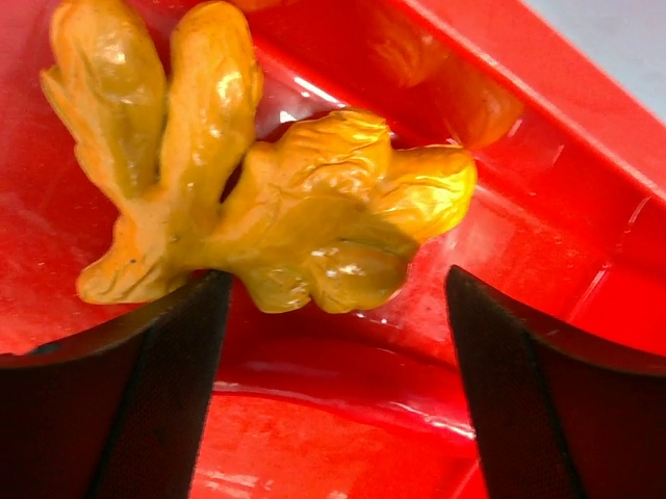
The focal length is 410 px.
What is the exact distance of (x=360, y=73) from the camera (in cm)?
13.4

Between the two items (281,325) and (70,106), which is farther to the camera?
(281,325)

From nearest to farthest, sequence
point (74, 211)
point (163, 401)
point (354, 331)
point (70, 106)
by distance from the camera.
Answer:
1. point (163, 401)
2. point (70, 106)
3. point (74, 211)
4. point (354, 331)

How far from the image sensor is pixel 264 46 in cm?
13.4

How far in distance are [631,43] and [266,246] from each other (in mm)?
157

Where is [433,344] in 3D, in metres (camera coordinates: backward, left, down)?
(-0.176, -0.041, 0.040)

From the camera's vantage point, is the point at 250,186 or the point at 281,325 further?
the point at 281,325

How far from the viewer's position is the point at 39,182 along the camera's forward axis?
0.131 metres

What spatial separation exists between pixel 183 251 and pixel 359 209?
0.186ft

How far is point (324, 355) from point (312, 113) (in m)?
0.089

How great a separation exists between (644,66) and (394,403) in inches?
6.43

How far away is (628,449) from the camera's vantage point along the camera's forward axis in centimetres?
5.5

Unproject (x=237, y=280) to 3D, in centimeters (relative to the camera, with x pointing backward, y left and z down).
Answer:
(-15.1, 3.7, 1.0)

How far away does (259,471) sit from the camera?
0.179 meters

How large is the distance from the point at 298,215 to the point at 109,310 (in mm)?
79

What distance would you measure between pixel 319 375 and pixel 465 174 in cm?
8.6

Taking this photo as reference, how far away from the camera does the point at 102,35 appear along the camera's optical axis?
10.6 cm

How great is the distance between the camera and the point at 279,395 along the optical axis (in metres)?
0.142

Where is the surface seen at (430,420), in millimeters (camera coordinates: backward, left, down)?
(-150, -34, 62)

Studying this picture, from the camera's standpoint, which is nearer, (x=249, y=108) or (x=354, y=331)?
(x=249, y=108)

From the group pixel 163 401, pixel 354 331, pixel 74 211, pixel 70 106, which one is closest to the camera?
pixel 163 401

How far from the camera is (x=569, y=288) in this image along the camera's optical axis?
7.15 inches

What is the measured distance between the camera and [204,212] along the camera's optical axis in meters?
0.127
